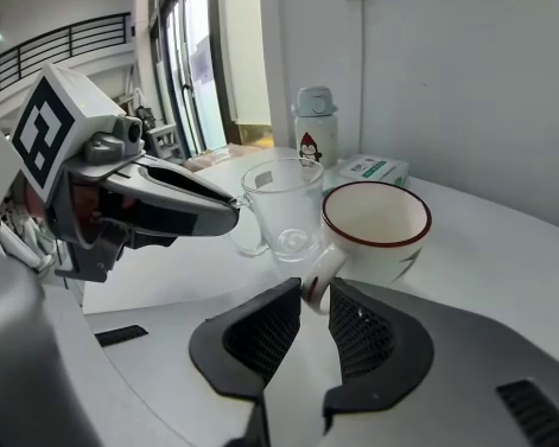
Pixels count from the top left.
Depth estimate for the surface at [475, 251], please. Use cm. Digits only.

15.0

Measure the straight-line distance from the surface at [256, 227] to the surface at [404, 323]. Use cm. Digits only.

23.4

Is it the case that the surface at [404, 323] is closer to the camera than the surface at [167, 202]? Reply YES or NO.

YES

